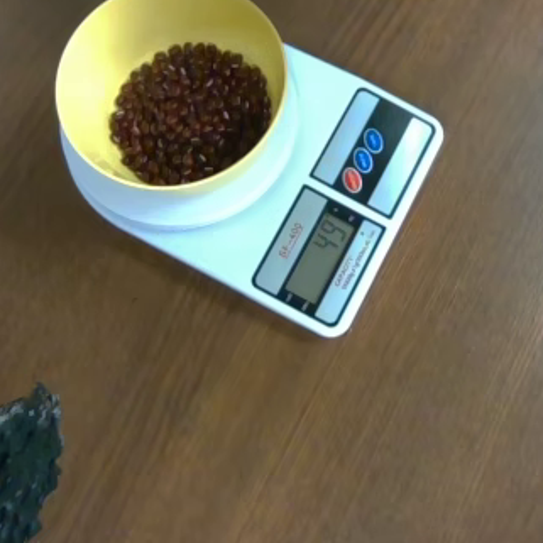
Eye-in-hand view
Give the sideways, vertical and forward/back distances from the fingertips to the bowl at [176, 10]. Answer in cm.

8.2 left, 5.2 up, 26.4 forward

Gripper aimed at the scale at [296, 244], within 3.2 centimeters? (Y/N)

N.

Along the gripper's pointing direction, would the scale lie beyond a 50 centimeters advance? (Y/N)

N.

